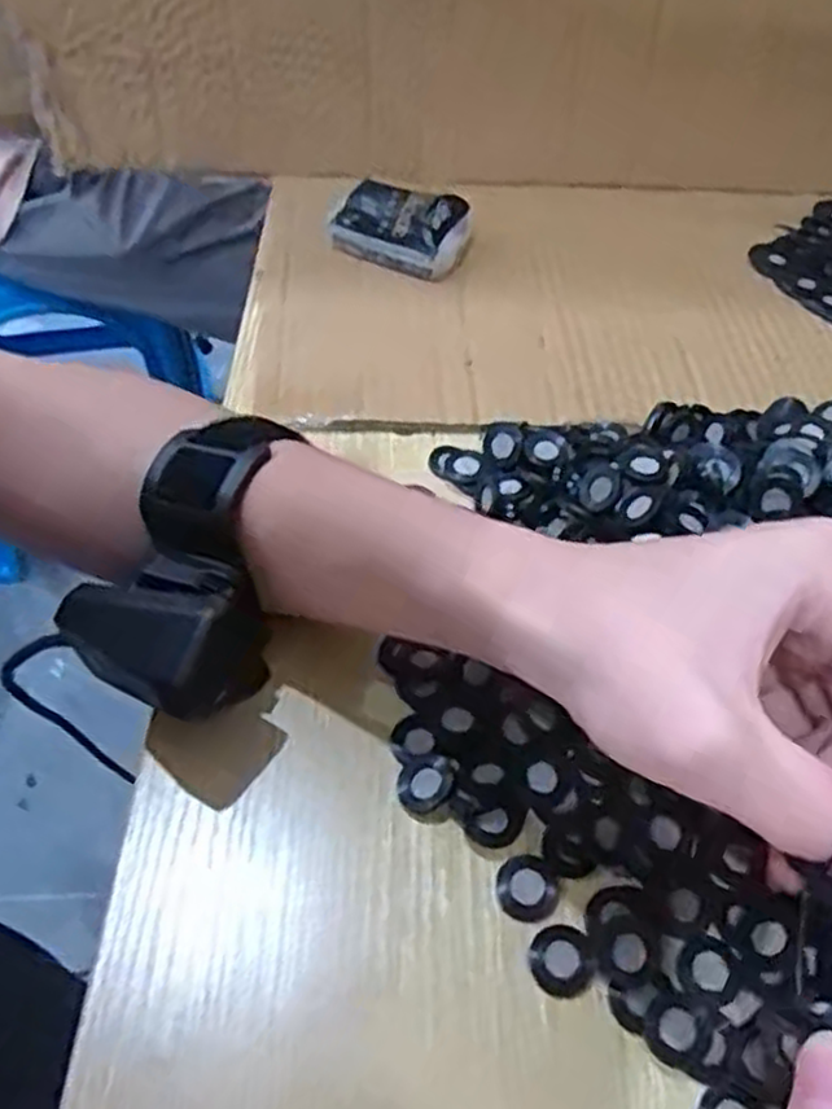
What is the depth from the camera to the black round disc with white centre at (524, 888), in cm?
26.8
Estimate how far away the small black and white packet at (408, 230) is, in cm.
47.4
